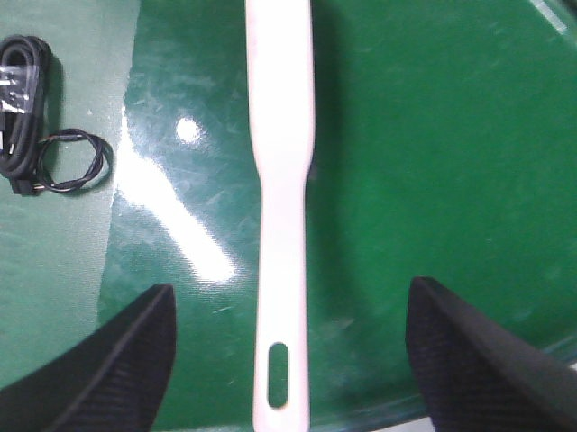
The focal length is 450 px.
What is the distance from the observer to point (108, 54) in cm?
32.8

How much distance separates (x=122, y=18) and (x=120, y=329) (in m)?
0.304

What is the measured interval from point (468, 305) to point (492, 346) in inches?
0.75

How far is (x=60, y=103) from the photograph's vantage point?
1.068ft

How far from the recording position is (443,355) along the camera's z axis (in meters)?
0.096

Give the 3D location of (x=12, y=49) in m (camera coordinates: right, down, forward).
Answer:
(-0.195, -0.107, 0.314)

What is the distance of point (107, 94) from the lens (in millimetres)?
324

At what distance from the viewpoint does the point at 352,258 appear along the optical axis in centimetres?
29.5

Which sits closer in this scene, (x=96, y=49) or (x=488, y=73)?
(x=488, y=73)

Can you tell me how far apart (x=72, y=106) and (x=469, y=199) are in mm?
286

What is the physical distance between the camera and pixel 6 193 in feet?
1.042

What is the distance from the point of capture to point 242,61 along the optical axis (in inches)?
12.64

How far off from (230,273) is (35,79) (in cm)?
19.1

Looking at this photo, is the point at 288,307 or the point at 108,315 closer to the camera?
the point at 288,307

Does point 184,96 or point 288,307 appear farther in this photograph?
point 184,96

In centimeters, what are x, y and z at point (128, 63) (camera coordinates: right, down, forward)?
(-11.7, -10.0, 32.6)

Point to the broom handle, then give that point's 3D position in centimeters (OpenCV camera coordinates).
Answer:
(281, 180), at (-0.4, -1.1, 24.4)

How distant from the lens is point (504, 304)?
0.285 meters
